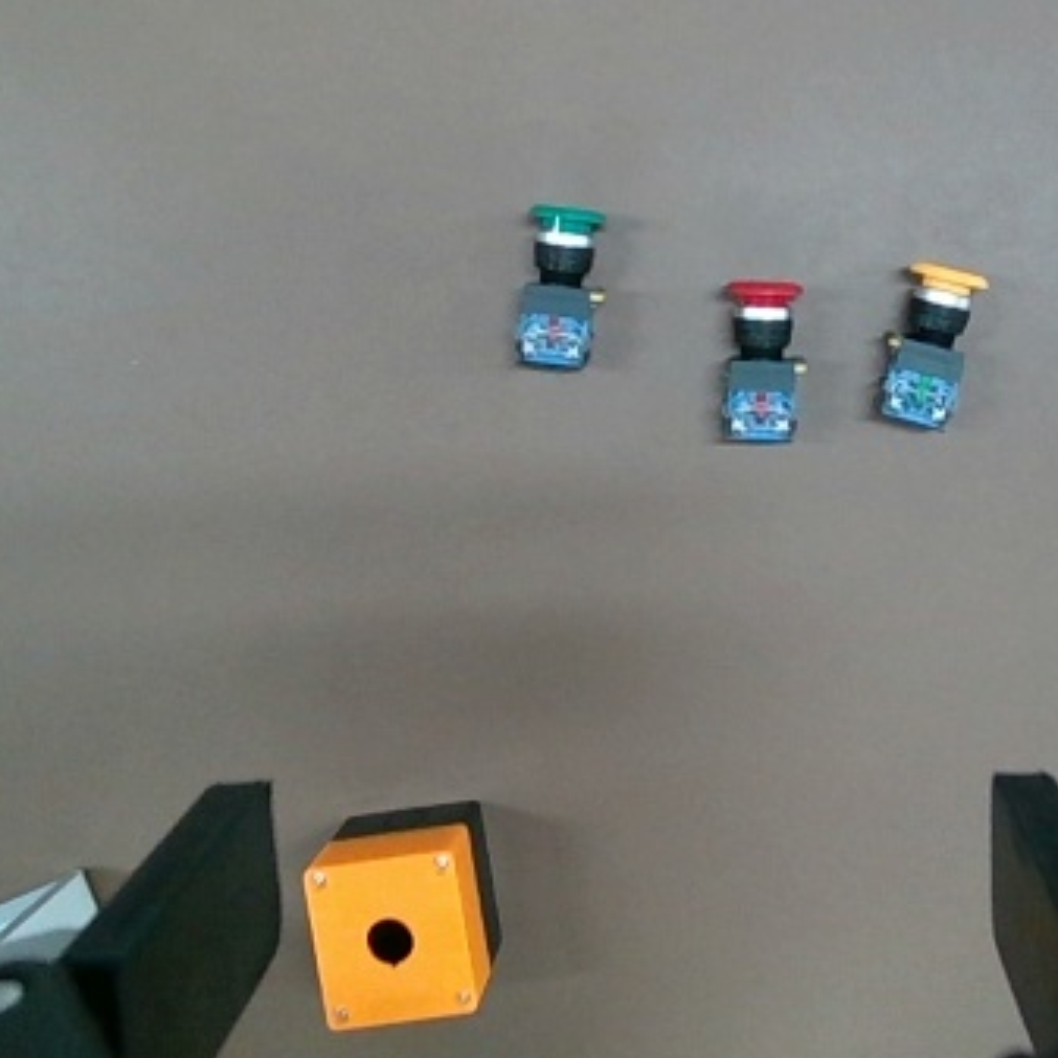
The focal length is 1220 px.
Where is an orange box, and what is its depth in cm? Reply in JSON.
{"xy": [403, 899], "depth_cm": 56.4}
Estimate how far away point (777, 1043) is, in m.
0.624
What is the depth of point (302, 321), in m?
0.618
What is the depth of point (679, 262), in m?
0.613
